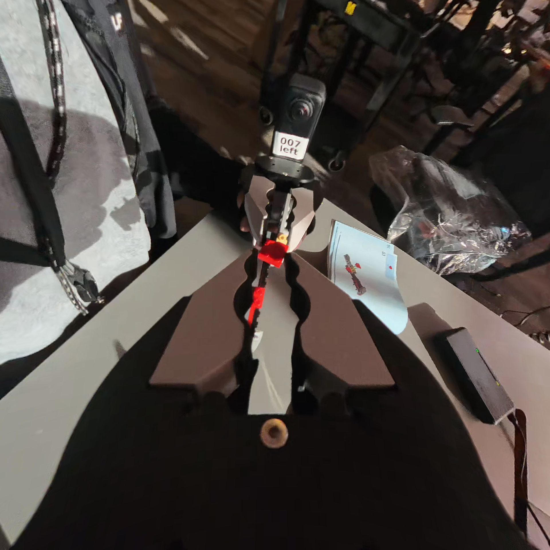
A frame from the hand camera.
[INFO] the small red plate near (271,253) vs the instruction booklet near (366,273) nearer: The small red plate.
[INFO] 3D distance between the instruction booklet near (366,273) and the black box near (476,378): 22 centimetres.
[INFO] farther item, point (462,223) vs point (153,368): Point (462,223).
[INFO] depth excess of point (489,33) over point (273,354): 224 centimetres.
[INFO] lens-to-black box near (476,378) distance: 35 centimetres.
[INFO] camera range to point (408,53): 115 centimetres.
